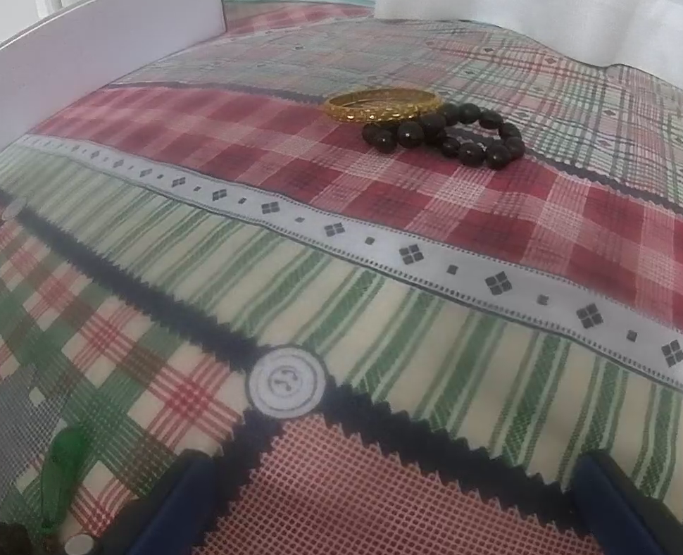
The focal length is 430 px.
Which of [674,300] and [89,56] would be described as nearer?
[674,300]

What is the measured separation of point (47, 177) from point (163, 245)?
15.8 cm

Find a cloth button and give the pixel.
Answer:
(286, 382)

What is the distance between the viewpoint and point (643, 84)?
28.5 cm

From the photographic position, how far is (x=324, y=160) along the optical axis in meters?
0.207

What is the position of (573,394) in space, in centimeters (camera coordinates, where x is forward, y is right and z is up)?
(10.9, 6.7, -3.3)

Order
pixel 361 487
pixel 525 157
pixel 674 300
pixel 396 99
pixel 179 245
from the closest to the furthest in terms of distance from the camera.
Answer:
pixel 361 487 < pixel 674 300 < pixel 179 245 < pixel 525 157 < pixel 396 99

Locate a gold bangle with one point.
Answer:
(384, 105)

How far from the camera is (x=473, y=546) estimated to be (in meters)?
0.085

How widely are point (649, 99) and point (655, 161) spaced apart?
11.8cm

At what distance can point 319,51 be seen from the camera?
33.7 centimetres

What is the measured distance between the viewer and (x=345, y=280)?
0.149m

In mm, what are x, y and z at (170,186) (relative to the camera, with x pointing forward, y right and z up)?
(207, -88, 47)

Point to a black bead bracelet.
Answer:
(450, 134)

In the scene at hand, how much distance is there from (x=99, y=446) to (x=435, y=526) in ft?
0.333

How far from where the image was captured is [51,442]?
114 millimetres

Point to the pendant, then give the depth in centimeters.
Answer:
(63, 472), 10.6 centimeters

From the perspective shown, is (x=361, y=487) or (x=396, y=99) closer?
(x=361, y=487)

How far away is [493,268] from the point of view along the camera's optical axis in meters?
0.146

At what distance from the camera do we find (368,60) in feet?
1.010

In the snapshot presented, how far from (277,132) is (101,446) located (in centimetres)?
18.3
